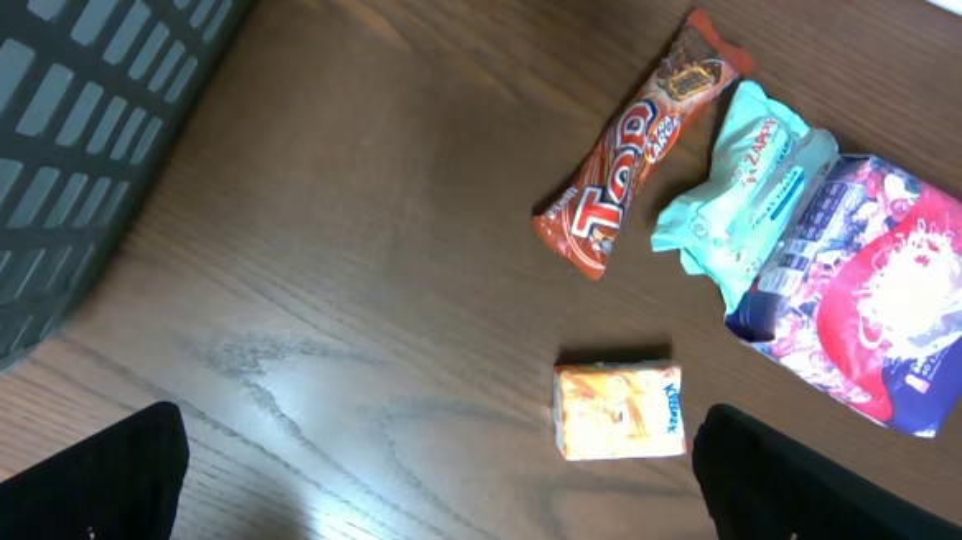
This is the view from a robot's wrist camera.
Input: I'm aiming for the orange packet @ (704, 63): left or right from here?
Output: Right, I think.
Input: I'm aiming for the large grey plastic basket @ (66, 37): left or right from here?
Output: Left, I think.
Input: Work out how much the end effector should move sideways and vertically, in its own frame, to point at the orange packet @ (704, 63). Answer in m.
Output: Shift 0.161 meters right and 0.029 meters up.
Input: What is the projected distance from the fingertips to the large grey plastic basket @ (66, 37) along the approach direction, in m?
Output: Approx. 0.117 meters.
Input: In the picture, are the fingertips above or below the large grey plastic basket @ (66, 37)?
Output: The fingertips appear below the large grey plastic basket @ (66, 37) in the picture.
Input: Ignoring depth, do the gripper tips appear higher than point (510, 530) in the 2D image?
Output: Yes.
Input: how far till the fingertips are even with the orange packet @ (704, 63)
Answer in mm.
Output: About 268 millimeters, forward only.
